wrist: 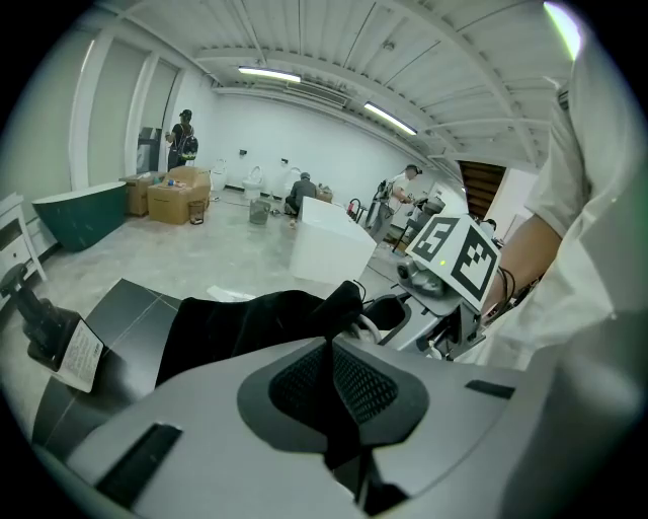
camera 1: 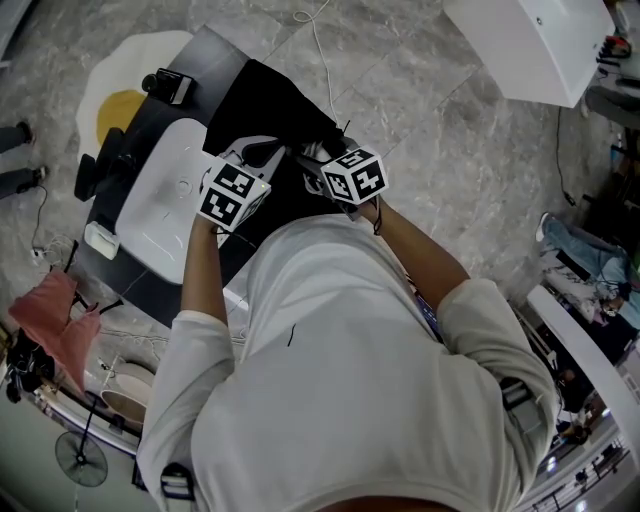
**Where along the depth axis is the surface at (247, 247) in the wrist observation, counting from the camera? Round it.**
1.7 meters.

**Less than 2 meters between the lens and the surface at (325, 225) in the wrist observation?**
yes

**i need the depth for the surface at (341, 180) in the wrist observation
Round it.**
3.8 meters or so.

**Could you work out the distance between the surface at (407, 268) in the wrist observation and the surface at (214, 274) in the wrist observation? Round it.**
1.5 meters

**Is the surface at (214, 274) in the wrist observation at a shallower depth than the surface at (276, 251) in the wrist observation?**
yes

